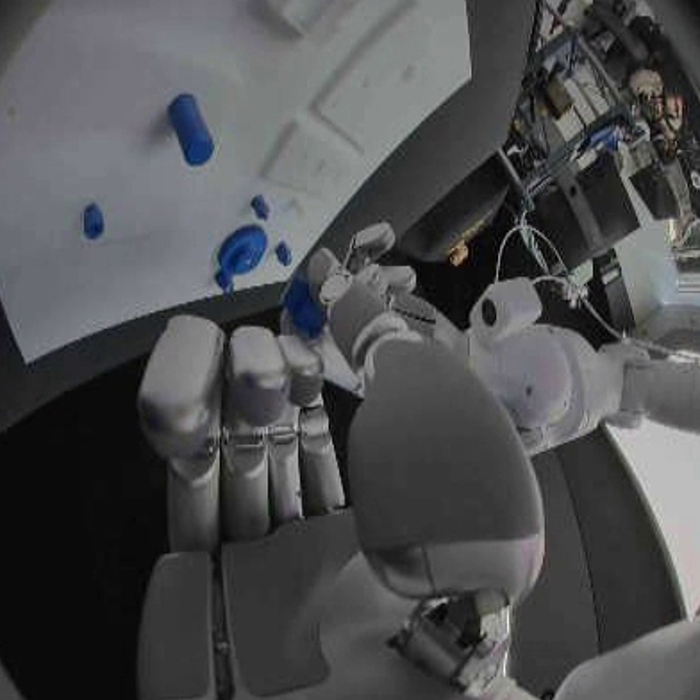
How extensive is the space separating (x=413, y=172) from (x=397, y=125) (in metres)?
0.145

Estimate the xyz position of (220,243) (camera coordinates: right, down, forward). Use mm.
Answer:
(-134, -91, 220)

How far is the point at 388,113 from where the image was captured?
8.15 inches

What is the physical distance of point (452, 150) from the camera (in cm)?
36.1

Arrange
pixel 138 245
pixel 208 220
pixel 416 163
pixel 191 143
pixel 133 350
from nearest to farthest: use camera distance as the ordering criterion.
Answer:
pixel 191 143, pixel 138 245, pixel 208 220, pixel 133 350, pixel 416 163

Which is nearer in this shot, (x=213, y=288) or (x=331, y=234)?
(x=213, y=288)

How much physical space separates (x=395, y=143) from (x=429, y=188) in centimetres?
23.8

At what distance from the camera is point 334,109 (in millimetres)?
168

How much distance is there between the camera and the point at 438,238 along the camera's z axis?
116.5cm

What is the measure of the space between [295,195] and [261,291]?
0.188 metres

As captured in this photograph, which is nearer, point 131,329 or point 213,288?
point 131,329

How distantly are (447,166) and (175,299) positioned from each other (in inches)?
19.68

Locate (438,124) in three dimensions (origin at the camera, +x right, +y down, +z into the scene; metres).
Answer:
(0.124, -0.255, 0.271)

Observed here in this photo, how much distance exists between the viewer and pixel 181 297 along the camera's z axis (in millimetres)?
238

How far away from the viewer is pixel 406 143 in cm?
27.7

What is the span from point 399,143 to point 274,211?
175mm

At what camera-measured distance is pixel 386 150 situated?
0.882ft

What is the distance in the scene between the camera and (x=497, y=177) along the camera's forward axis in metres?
0.918

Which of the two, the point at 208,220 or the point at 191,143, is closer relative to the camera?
the point at 191,143

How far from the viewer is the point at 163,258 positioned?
6.83 inches

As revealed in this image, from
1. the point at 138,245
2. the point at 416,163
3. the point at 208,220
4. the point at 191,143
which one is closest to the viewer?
the point at 191,143

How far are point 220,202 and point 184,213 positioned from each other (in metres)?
0.033

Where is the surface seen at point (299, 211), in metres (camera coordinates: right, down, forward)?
(-0.061, -0.136, 0.272)
